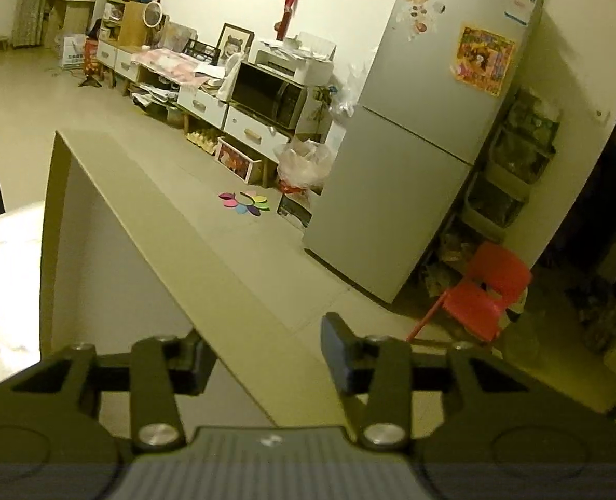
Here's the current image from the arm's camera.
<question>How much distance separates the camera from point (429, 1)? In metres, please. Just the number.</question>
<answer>1.06</answer>
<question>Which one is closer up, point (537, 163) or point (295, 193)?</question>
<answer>point (537, 163)</answer>
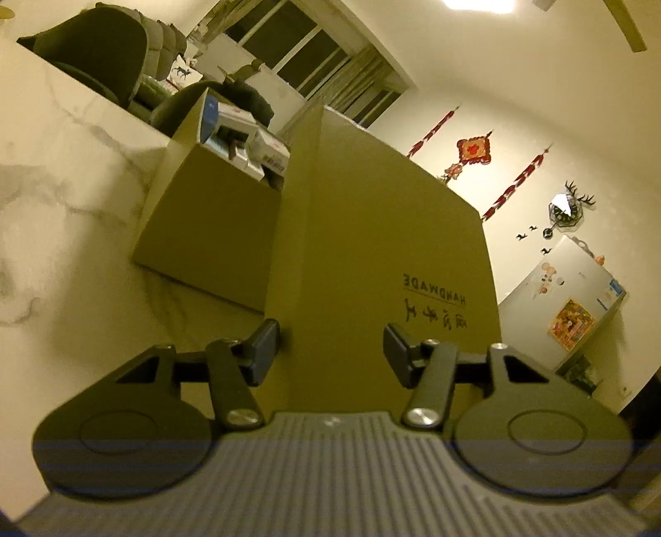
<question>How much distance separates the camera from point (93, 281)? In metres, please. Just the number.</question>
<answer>0.16</answer>
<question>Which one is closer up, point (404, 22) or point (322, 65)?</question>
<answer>point (404, 22)</answer>
